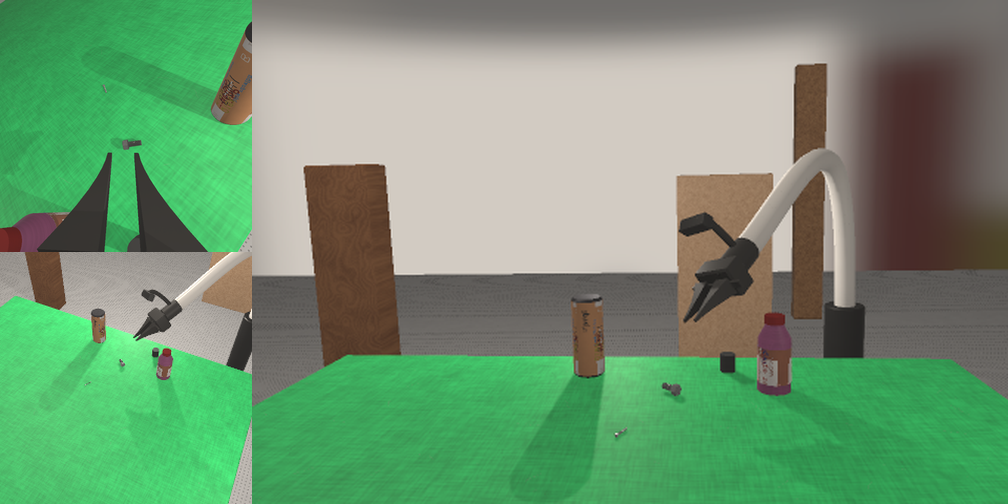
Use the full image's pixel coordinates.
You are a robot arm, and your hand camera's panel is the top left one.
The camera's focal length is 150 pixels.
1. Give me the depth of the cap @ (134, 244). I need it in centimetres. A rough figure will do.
17 centimetres
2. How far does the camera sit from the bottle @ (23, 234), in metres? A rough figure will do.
0.13 metres
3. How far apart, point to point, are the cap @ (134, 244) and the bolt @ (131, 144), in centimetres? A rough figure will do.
13 centimetres
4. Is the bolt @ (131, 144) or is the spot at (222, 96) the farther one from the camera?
The bolt @ (131, 144)
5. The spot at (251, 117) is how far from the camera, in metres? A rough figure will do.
0.24 metres
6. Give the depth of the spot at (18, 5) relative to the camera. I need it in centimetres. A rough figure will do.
85 centimetres
